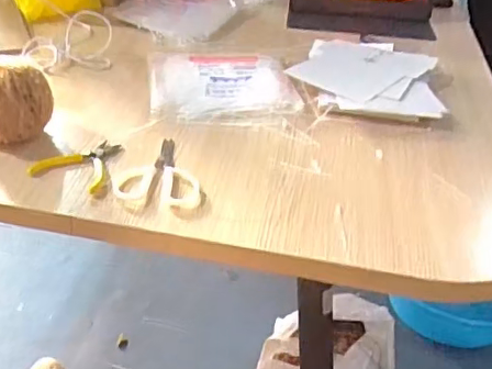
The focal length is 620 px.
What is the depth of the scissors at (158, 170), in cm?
70.0
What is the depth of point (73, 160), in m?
0.70
